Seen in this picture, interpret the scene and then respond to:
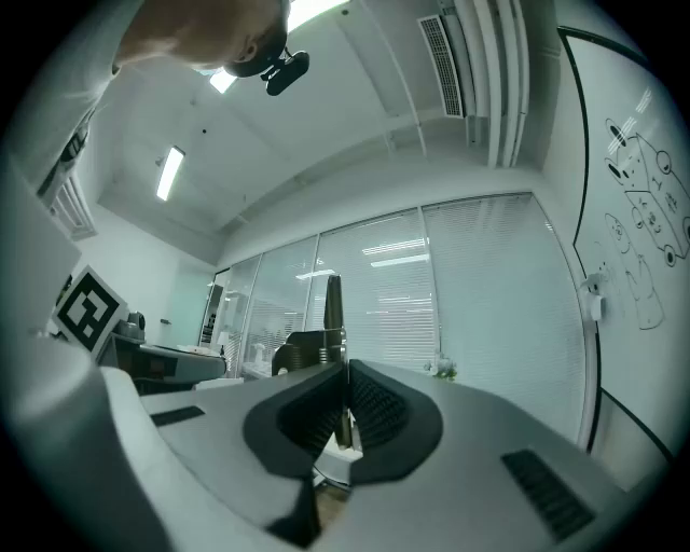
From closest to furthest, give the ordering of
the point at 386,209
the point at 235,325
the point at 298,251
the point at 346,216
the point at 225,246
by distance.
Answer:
the point at 386,209 → the point at 346,216 → the point at 298,251 → the point at 235,325 → the point at 225,246

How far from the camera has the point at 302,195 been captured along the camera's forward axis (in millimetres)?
2178

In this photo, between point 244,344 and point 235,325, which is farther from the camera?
point 235,325

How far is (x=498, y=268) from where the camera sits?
32.59 inches

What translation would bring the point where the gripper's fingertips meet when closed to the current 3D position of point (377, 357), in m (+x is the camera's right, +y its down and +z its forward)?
(0.217, 0.508, 0.952)

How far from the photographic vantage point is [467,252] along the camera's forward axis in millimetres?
967

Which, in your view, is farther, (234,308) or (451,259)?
(234,308)

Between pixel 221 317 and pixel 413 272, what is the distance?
3.200 m

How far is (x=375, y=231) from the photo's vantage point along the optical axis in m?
1.399

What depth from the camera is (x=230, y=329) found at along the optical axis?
2.202 meters

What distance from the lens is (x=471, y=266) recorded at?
3.046 feet

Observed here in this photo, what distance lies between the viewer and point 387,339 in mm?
1069

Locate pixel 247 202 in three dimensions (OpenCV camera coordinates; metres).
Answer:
(-1.803, -1.349, 2.504)

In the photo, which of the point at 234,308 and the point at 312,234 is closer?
the point at 312,234

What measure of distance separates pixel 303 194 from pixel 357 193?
972 mm

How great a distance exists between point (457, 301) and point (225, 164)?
3.188 m

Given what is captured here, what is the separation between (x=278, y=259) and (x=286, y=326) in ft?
2.929

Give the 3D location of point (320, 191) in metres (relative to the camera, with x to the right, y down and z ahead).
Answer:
(-0.355, -1.129, 1.980)

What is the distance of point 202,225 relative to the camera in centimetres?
287.6

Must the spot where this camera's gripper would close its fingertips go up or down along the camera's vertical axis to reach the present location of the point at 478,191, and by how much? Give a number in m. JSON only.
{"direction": "up", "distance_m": 0.737}

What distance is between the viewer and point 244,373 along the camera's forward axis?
5.679ft

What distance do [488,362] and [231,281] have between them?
3.585 m

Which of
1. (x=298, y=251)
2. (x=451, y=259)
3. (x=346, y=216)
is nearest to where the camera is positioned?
(x=451, y=259)

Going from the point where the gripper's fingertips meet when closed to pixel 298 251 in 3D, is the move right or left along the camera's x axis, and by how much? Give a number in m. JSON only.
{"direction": "left", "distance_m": 0.573}

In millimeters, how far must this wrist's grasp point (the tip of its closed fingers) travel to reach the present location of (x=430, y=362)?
1050

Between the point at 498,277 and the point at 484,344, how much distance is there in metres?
0.428

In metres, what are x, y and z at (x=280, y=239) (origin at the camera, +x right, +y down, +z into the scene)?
(-0.900, -0.501, 2.068)
